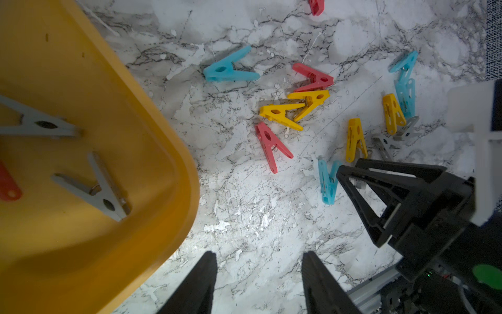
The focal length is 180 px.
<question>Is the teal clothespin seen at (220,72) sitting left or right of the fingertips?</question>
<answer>left</answer>
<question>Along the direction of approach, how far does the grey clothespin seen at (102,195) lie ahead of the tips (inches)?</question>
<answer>1.9</answer>
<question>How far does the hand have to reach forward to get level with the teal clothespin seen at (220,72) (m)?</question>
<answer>0.117</answer>
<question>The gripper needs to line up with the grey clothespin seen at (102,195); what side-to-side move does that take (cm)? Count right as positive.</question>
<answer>-12.0</answer>
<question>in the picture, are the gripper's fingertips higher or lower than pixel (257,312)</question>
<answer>higher</answer>
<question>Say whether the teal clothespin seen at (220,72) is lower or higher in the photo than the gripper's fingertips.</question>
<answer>higher</answer>
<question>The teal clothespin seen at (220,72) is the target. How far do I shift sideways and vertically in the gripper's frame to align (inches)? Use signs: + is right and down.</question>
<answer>-1.3, -3.2</answer>
